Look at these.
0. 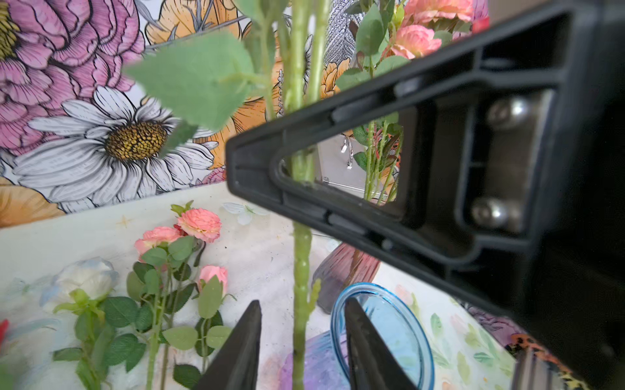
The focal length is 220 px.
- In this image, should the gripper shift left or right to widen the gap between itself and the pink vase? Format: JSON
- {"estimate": "left"}
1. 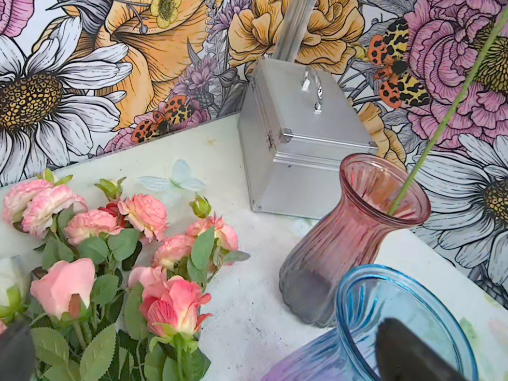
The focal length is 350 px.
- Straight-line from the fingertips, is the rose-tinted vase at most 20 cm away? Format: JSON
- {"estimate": false}
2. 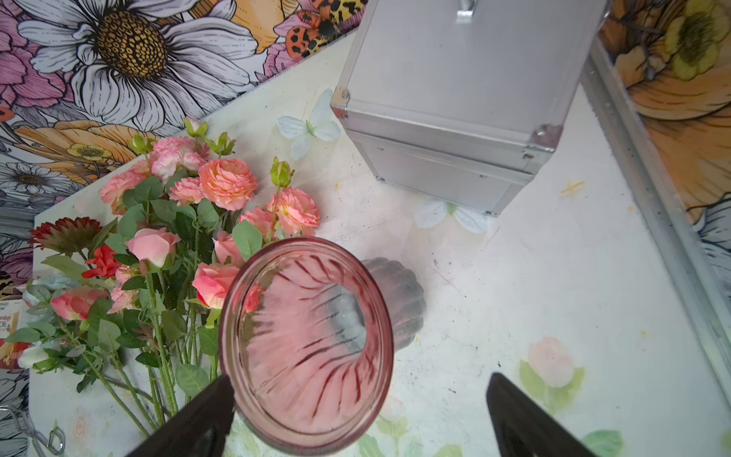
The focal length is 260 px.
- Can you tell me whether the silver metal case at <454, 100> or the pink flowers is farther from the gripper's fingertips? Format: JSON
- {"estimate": "pink flowers"}
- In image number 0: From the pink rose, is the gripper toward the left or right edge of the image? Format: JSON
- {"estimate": "right"}
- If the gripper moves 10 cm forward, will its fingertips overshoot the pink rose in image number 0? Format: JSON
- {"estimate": false}
